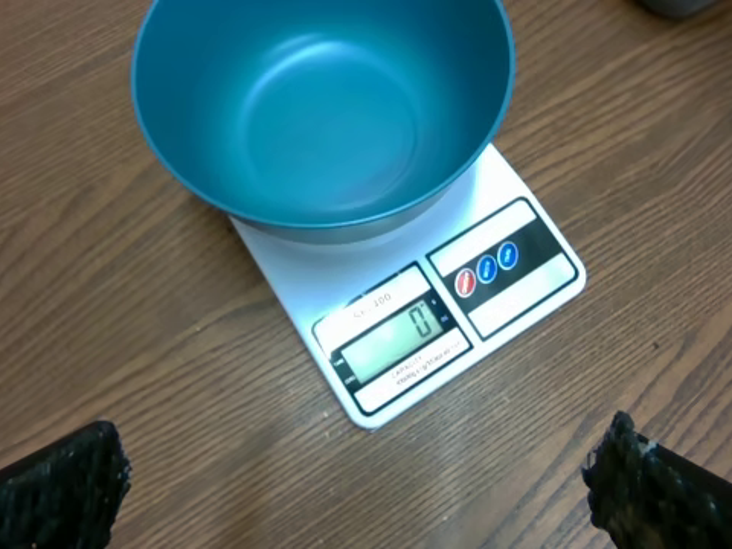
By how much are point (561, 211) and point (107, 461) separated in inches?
10.88

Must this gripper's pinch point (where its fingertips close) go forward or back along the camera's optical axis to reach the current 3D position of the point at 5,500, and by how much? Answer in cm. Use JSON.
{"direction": "back", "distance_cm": 2.9}

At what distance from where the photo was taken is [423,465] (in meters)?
0.256

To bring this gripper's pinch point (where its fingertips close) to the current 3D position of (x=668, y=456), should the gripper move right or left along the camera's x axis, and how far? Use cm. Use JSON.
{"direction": "right", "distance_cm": 4.9}

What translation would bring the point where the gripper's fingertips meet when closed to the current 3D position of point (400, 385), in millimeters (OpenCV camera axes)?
(18, 23, 159)

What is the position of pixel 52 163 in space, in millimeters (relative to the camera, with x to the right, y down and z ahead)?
(-202, -71, 318)

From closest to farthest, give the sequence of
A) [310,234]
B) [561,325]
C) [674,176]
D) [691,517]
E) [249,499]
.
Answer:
[691,517] → [310,234] → [249,499] → [561,325] → [674,176]

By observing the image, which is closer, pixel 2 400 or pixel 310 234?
pixel 310 234

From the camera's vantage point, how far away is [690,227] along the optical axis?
0.294 meters

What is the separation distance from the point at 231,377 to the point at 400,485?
0.107 m

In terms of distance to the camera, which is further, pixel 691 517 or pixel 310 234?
pixel 310 234

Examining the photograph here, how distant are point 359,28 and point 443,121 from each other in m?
0.077

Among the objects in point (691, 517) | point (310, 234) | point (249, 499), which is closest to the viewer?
point (691, 517)

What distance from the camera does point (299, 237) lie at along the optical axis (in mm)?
213

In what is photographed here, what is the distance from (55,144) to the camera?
1.057 ft

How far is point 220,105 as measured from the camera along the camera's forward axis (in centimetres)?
26.9

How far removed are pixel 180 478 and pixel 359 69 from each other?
0.802ft

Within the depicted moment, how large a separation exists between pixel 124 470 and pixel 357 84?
9.50 inches

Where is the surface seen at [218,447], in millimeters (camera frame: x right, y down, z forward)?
(-78, 91, 261)

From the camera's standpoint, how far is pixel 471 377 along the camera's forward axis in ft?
0.886

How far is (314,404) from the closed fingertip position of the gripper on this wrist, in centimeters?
17.7

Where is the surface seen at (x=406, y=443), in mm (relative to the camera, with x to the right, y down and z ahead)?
(21, 89, 260)

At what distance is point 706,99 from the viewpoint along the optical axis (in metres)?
0.321

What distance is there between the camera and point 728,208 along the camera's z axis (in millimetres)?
297

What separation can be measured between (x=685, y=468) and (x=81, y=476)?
96 millimetres

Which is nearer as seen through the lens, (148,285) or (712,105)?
(148,285)

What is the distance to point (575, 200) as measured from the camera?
301 millimetres
